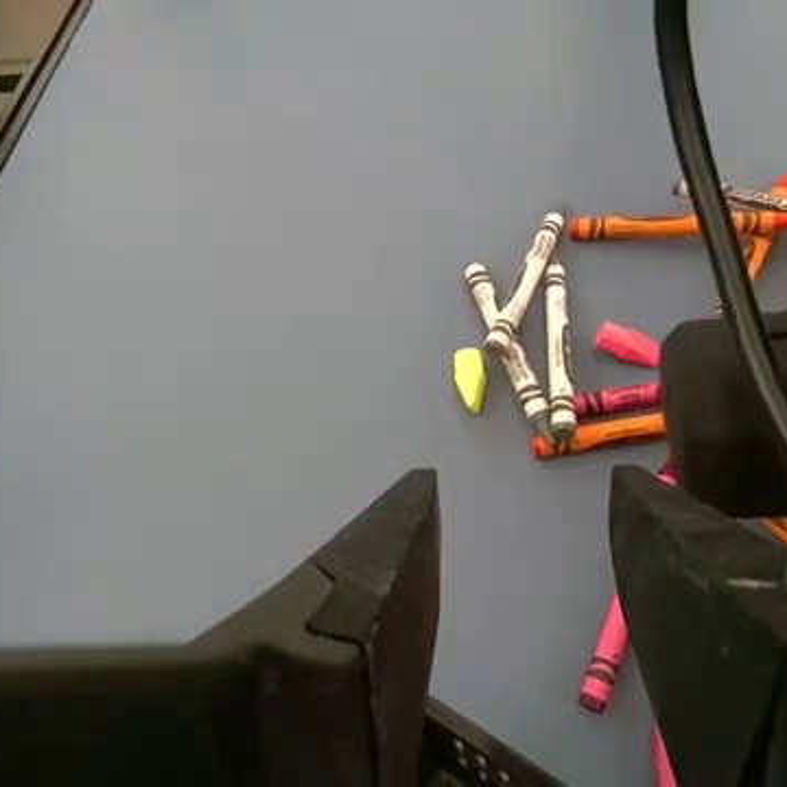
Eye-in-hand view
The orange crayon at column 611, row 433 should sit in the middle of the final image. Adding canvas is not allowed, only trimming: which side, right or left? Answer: left
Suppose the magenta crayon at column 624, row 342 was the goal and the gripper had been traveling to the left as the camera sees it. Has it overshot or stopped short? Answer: overshot
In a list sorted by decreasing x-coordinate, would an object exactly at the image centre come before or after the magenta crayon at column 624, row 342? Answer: after
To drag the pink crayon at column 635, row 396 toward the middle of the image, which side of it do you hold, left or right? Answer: left
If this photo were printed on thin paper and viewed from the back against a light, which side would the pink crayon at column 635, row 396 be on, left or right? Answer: left
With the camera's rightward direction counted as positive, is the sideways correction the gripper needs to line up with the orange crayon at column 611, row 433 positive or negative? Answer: positive
